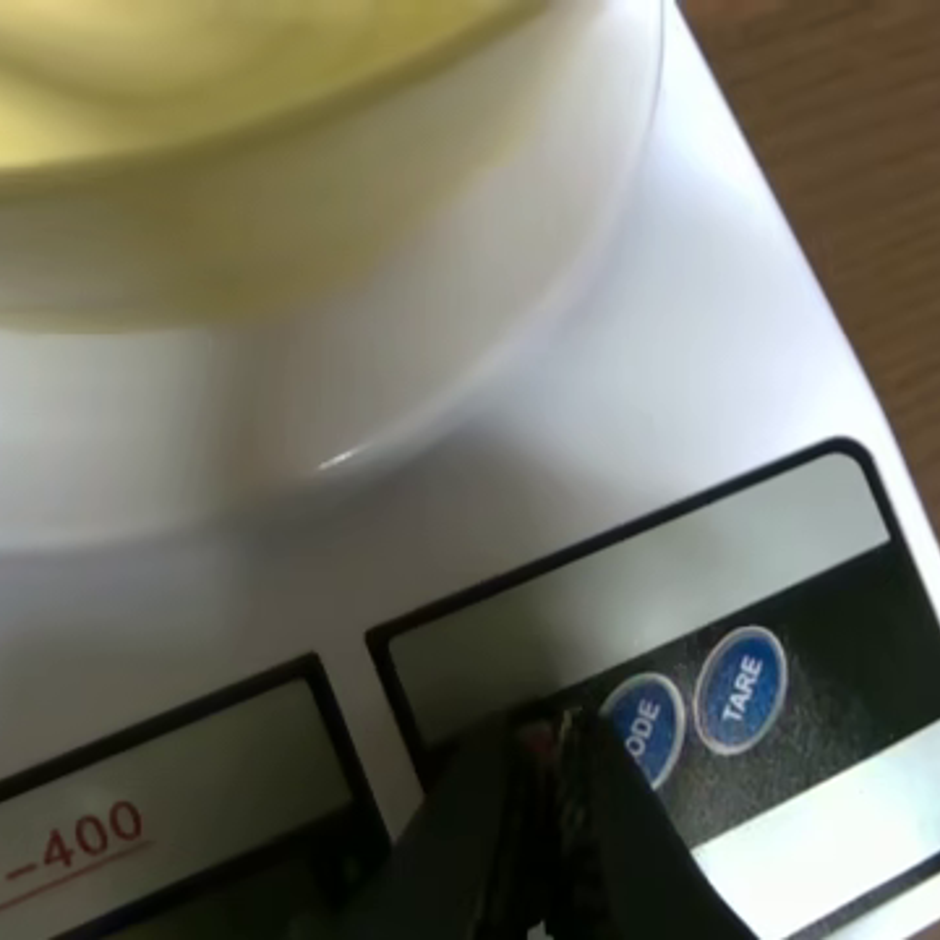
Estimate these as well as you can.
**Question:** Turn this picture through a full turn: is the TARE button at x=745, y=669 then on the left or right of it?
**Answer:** right

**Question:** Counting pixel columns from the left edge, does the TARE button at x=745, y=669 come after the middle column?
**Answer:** yes

